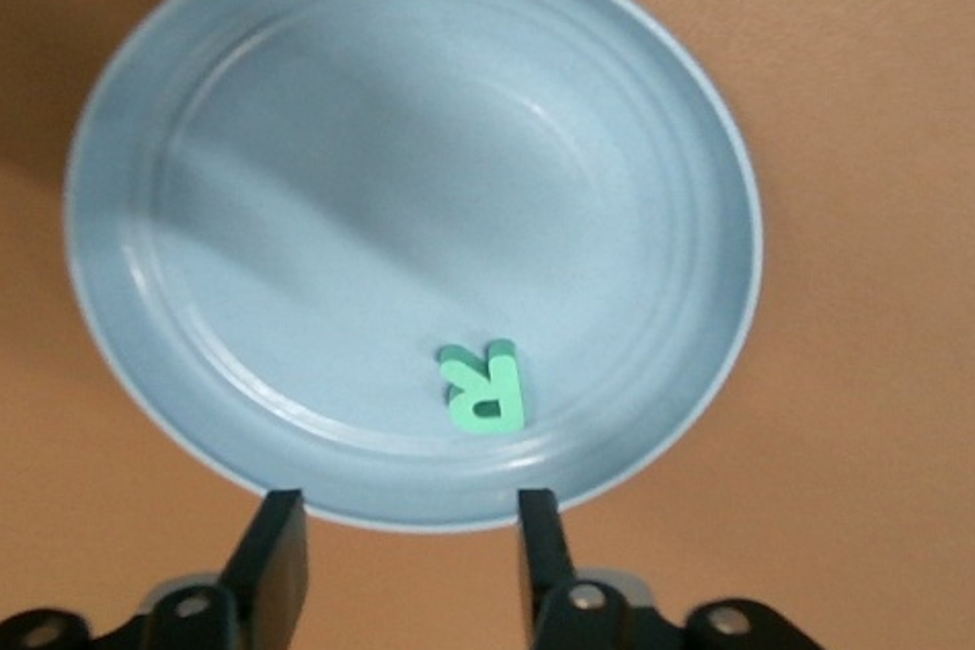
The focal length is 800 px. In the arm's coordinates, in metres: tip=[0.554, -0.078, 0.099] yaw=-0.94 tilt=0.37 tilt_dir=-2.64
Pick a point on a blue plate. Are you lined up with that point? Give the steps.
Blue plate: at (413, 228)
Where the gripper would land: (437, 291)
Error right in the picture ≈ -0.006 m
Error up in the picture ≈ 0.022 m
Picture right, in the arm's axes = (cos(yaw), sin(yaw)) = (cos(-0.94), sin(-0.94)) = (0.590, -0.808)
Picture up, in the arm's axes = (-sin(yaw), cos(yaw)) = (0.808, 0.590)
Move = error right × picture right + error up × picture up = -0.006 × (0.590, -0.808) + 0.022 × (0.808, 0.590) = (0.014, 0.018) m
New position = tip + move = (0.554, -0.078) + (0.014, 0.018) = (0.568, -0.060) m
Length of the move = √(0.014² + 0.018²) = 0.023 m
Lined up (within 0.02 m)? 0.023 ≥ 0.02, so no
